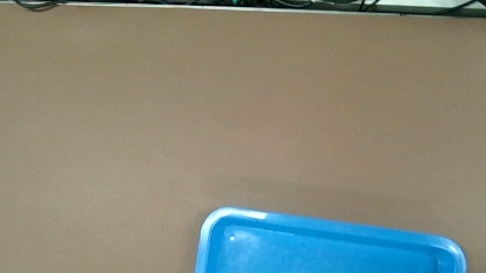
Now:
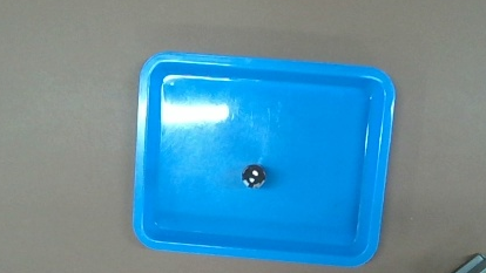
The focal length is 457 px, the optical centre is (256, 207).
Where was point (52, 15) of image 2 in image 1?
[120, 162]
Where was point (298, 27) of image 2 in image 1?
[365, 188]
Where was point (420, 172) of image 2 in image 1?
out of view
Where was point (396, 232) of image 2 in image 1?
out of view
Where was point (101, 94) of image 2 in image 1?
[160, 241]
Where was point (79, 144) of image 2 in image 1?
out of view
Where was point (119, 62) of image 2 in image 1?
[181, 211]
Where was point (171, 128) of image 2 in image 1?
out of view
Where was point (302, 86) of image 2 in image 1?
[366, 247]
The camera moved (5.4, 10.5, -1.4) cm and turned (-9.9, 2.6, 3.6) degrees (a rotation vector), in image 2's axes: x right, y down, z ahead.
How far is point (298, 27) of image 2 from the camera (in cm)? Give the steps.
Match in image 1: (365, 188)
Lens distortion: small
Corrected for the turn = (365, 188) rotated by (9.9, -2.6, -3.6) degrees = (342, 102)
Parallax in y = 102 − 27 = 75 px
Pixels from centre = 102 − 207 = -105 px
Depth = (focal length × move down − pixels from centre × move ahead) ÷ parallax = (457 × 10.5 − (-105) × (-1.4)) ÷ 75 = (4798.5 − 147) ÷ 75 = 4651.5 ÷ 75 = 62.0 cm
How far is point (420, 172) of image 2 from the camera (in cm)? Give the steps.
Match in image 1: out of view, so can't triangulate
Estimated depth ≈ 62.8 cm
